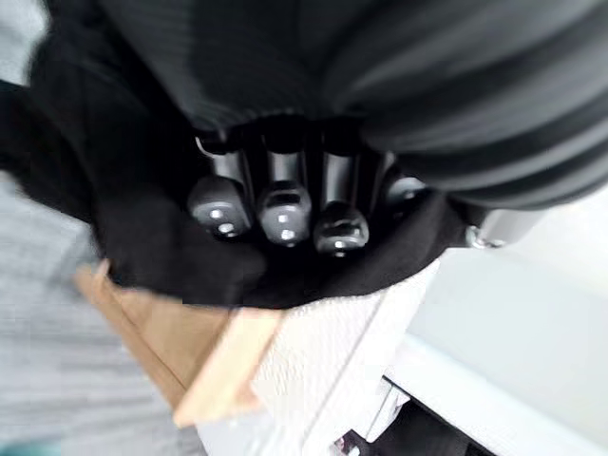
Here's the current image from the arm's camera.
What's the camera-distance offset of pixel (47,185) beyond pixel (558,186), in millimetres? A rough figure will do.
42 mm

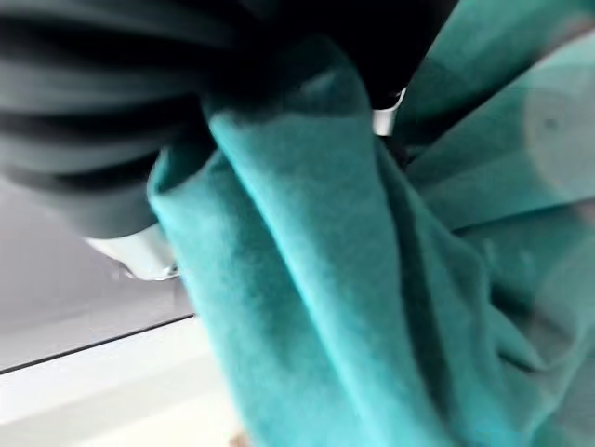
What's the camera-distance offset of pixel (501,130) beyond pixel (404,420), in millimetres? A rough figure will do.
26 mm

